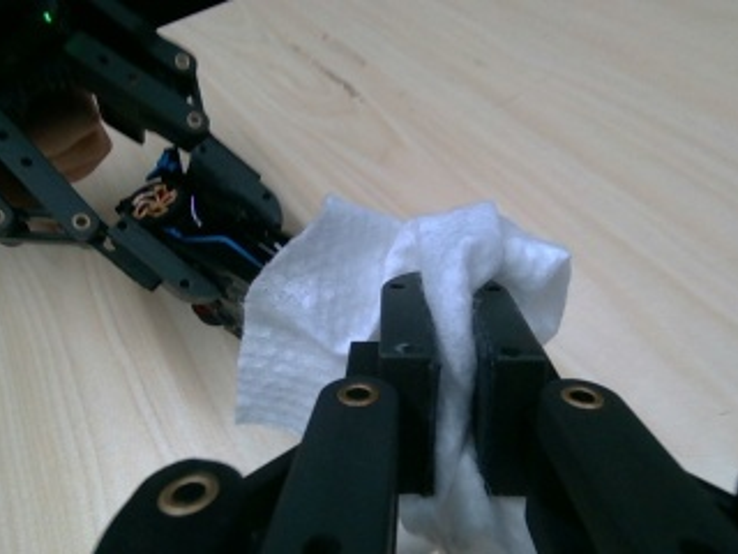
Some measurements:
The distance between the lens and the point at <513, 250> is 10.6 centimeters.
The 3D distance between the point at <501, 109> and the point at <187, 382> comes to 22.3 centimeters.
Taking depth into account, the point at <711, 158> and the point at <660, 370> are 13.0 centimeters apart.
